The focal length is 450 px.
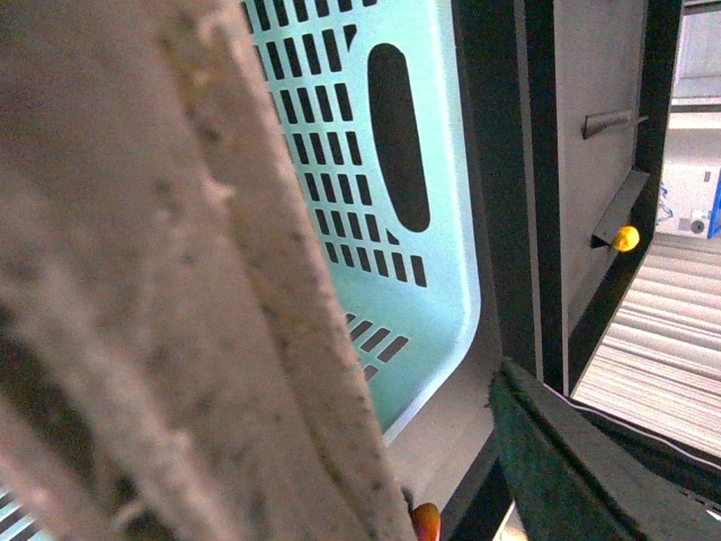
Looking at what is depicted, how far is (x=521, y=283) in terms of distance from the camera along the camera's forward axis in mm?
724

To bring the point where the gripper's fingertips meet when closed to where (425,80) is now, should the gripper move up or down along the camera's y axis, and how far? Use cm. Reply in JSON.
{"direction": "up", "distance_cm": 11.8}

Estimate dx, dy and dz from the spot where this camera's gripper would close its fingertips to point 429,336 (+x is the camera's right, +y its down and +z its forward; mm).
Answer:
(40, 21, 211)

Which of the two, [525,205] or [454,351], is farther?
[525,205]

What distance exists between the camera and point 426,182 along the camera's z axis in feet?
0.834

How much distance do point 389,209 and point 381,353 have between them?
109 mm

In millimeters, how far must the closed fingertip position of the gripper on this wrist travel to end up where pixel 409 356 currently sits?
219

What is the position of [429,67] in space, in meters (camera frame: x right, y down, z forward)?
(0.034, -0.100, 0.215)

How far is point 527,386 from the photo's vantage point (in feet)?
0.293

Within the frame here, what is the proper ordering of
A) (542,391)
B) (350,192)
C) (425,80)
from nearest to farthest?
(542,391)
(425,80)
(350,192)

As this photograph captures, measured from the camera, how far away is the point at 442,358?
0.970 ft

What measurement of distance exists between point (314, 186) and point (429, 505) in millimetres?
642

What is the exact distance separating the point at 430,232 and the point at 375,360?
0.357ft

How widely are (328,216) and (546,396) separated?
26.7 cm

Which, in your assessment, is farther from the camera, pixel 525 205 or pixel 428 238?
pixel 525 205

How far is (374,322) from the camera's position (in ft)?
1.160

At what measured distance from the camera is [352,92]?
0.856 ft

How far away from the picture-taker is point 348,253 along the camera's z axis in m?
0.343

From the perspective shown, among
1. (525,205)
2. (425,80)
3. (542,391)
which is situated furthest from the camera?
(525,205)

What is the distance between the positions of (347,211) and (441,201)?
83 mm

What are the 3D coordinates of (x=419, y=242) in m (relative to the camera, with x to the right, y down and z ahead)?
(0.038, -0.021, 0.287)

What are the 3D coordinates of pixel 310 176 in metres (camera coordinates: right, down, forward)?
(-0.036, -0.072, 0.326)

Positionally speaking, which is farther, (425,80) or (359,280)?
(359,280)

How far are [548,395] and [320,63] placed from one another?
0.242 meters

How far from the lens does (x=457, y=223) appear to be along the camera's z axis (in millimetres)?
258

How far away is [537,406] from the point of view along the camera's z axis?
83 millimetres
